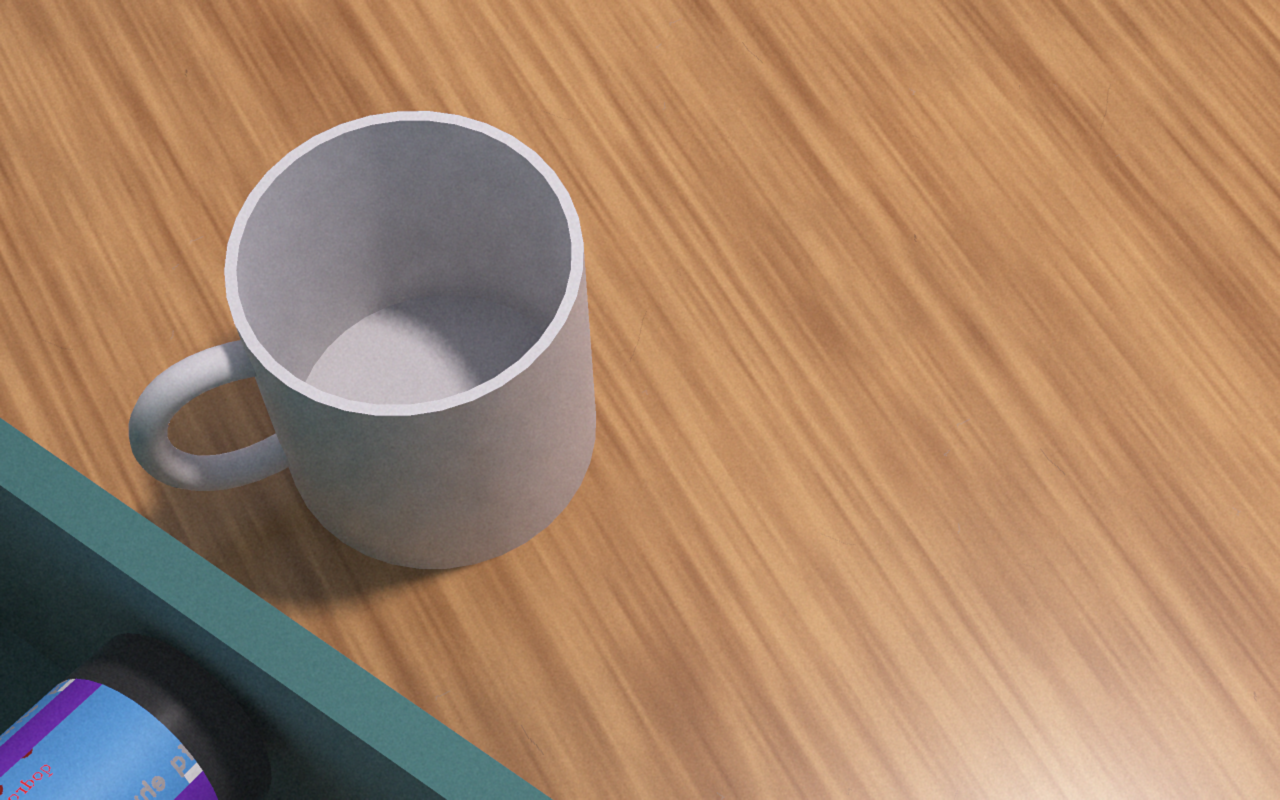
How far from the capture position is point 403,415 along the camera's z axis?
497mm

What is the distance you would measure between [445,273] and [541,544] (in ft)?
0.286

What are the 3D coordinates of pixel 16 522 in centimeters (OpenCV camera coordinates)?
(-13.0, 2.6, 42.6)

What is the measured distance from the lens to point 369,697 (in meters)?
0.382

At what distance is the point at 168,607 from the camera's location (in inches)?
15.54

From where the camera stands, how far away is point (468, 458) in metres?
0.523

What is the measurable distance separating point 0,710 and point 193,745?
17.5 centimetres

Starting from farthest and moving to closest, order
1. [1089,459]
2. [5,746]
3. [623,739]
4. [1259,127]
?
[1259,127]
[1089,459]
[623,739]
[5,746]

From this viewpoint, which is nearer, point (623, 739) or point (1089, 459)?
point (623, 739)

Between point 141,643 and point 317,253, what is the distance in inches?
7.02

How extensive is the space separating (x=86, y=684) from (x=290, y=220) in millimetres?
175

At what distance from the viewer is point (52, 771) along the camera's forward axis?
39.2cm

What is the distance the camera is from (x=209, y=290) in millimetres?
624

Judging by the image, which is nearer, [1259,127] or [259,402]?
[259,402]

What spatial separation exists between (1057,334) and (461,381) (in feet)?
0.585

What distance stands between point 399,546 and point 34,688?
0.350ft

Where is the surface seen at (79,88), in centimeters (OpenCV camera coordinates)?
(-18.1, -10.1, 66.1)

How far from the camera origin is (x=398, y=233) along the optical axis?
584 mm

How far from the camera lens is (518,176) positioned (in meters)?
0.544

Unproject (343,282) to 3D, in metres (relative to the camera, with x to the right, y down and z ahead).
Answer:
(-0.086, -0.034, 0.592)

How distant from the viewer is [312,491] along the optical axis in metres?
0.564

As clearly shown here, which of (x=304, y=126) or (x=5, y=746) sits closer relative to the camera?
(x=5, y=746)

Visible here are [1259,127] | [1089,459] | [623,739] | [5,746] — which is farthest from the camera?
[1259,127]
